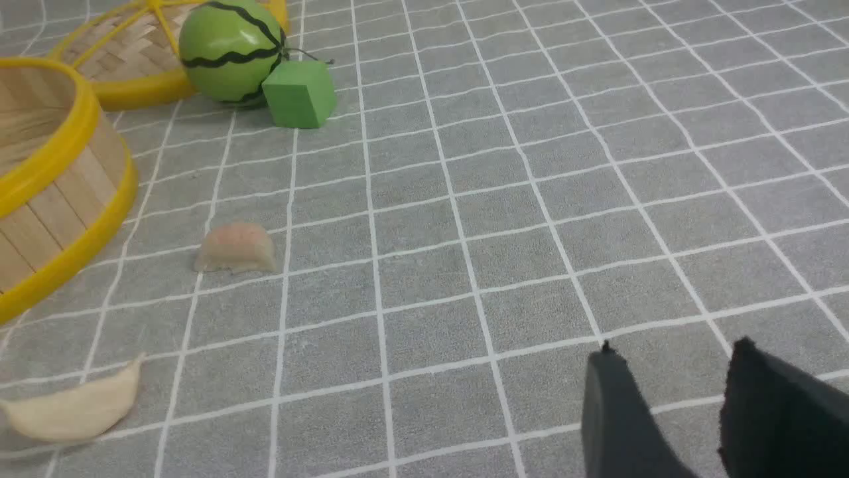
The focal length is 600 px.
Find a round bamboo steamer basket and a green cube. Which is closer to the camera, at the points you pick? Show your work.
Round bamboo steamer basket: pixel (69, 176), depth ~ 33.7 cm
Green cube: pixel (299, 91), depth ~ 40.8 cm
Compare the depths: 33.7 < 40.8
Answer: round bamboo steamer basket
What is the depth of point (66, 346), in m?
0.308
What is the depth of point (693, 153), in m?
0.350
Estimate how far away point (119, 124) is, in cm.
47.0
